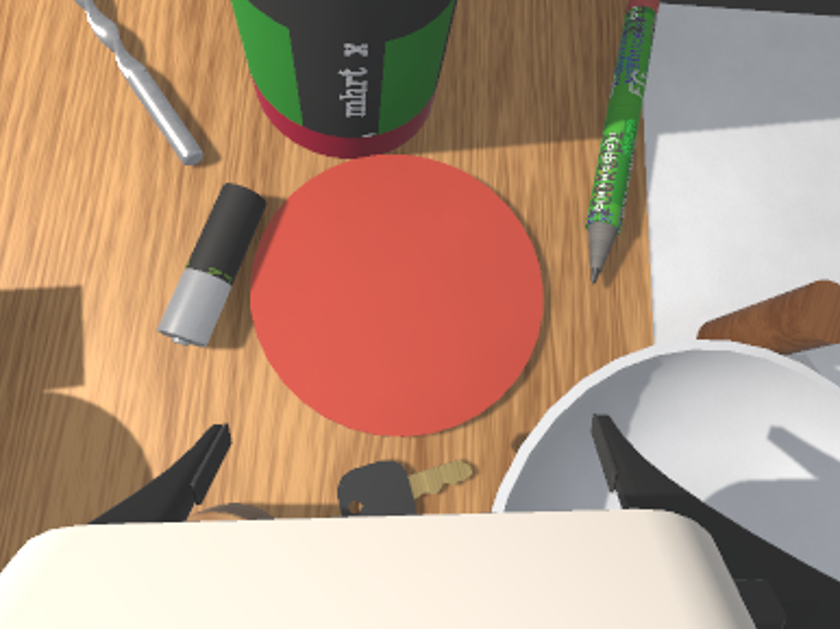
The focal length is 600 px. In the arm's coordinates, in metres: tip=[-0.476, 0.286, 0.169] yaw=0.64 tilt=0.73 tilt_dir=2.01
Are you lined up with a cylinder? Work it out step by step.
Cylinder: pixel (791, 321)
Spot straight below the gripper: (389, 437)
Offset right in the image ≈ 0.112 m
Offset up in the image ≈ 0.030 m
Image right, in the arm's axes = (cos(yaw), sin(yaw)) = (cos(0.64), sin(0.64)) = (0.802, 0.597)
Image up, in the arm's axes = (-sin(yaw), cos(yaw)) = (-0.597, 0.802)
Move = offset right × image right + offset up × image up = 0.112 × (0.802, 0.597) + 0.030 × (-0.597, 0.802) = (0.072, 0.091) m
Target = tip + move = (-0.476, 0.286) + (0.072, 0.091) = (-0.404, 0.377) m
Length of the move = √(0.072² + 0.091²) = 0.116 m
Lined up (within 0.02 m)? 0.116 ≥ 0.02, so no
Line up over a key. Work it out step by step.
Key: pixel (394, 486)
Spot straight below the gripper: (389, 437)
Offset right in the image ≈ 0.001 m
Offset up in the image ≈ -0.015 m
Image right, in the arm's axes = (cos(yaw), sin(yaw)) = (cos(0.64), sin(0.64)) = (0.802, 0.597)
Image up, in the arm's axes = (-sin(yaw), cos(yaw)) = (-0.597, 0.802)
Move = offset right × image right + offset up × image up = 0.001 × (0.802, 0.597) + (-0.015) × (-0.597, 0.802) = (0.010, -0.011) m
Target = tip + move = (-0.476, 0.286) + (0.010, -0.011) = (-0.466, 0.275) m
Length of the move = √(0.010² + (-0.011)²) = 0.015 m
Lined up before moving (within 0.02 m)? 0.015 < 0.02, so yes
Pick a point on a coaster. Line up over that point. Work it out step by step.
Coaster: pixel (397, 294)
Spot straight below the gripper: (389, 437)
Offset right in the image ≈ 0.002 m
Offset up in the image ≈ 0.046 m
Image right, in the arm's axes = (cos(yaw), sin(yaw)) = (cos(0.64), sin(0.64)) = (0.802, 0.597)
Image up, in the arm's axes = (-sin(yaw), cos(yaw)) = (-0.597, 0.802)
Move = offset right × image right + offset up × image up = 0.002 × (0.802, 0.597) + 0.046 × (-0.597, 0.802) = (-0.026, 0.038) m
Target = tip + move = (-0.476, 0.286) + (-0.026, 0.038) = (-0.502, 0.324) m
Length of the move = √((-0.026)² + 0.038²) = 0.046 m
Lined up before moving (within 0.02 m)? 0.046 ≥ 0.02, so no
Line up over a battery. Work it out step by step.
Battery: pixel (212, 266)
Spot straight below the gripper: (389, 437)
Offset right in the image ≈ -0.053 m
Offset up in the image ≈ 0.051 m
Image right, in the arm's axes = (cos(yaw), sin(yaw)) = (cos(0.64), sin(0.64)) = (0.802, 0.597)
Image up, in the arm's axes = (-sin(yaw), cos(yaw)) = (-0.597, 0.802)
Move = offset right × image right + offset up × image up = -0.053 × (0.802, 0.597) + 0.051 × (-0.597, 0.802) = (-0.073, 0.009) m
Target = tip + move = (-0.476, 0.286) + (-0.073, 0.009) = (-0.549, 0.295) m
Length of the move = √((-0.073)² + 0.009²) = 0.074 m
Lined up before moving (within 0.02 m)? 0.074 ≥ 0.02, so no
